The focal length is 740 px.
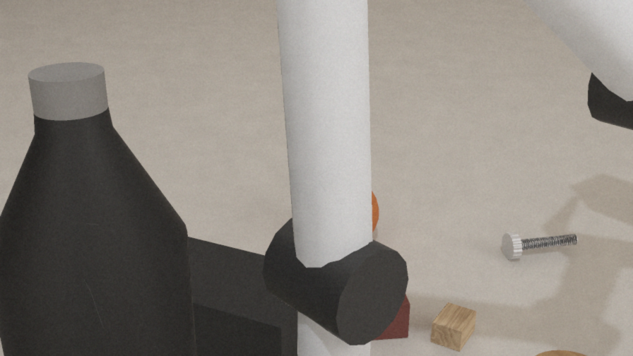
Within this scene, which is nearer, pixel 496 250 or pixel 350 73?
pixel 350 73

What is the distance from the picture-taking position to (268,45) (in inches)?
64.68

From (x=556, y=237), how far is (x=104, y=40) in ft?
3.977

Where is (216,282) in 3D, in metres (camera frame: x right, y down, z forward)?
(-0.083, 0.087, 0.614)

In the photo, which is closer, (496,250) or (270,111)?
(496,250)

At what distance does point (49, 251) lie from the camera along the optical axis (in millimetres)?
298

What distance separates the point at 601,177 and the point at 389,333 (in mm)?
476

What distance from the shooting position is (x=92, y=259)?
0.299m

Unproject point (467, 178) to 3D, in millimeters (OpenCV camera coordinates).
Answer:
(199, 0, 980)

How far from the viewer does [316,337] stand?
0.401 meters

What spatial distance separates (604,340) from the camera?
65.6cm

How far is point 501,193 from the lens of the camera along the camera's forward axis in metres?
0.938

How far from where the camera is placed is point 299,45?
1.084 feet

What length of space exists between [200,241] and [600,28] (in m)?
0.418

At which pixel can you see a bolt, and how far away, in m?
(518,245), 0.769 m

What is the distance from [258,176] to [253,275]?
1.213 ft

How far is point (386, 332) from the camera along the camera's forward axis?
651 millimetres

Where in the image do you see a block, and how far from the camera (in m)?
[453, 326], 0.635 m
